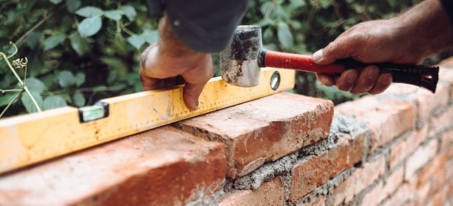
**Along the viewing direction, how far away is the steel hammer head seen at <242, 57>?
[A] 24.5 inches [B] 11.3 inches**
[A] 24.5 inches

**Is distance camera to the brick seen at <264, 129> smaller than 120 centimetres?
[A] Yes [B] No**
[A] Yes

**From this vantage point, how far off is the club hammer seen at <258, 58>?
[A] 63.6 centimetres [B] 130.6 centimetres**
[A] 63.6 centimetres

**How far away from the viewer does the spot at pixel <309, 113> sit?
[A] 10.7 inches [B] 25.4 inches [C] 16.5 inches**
[B] 25.4 inches

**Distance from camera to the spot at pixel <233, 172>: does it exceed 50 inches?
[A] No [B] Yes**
[A] No

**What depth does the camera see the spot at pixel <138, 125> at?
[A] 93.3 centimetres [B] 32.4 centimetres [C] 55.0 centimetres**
[C] 55.0 centimetres

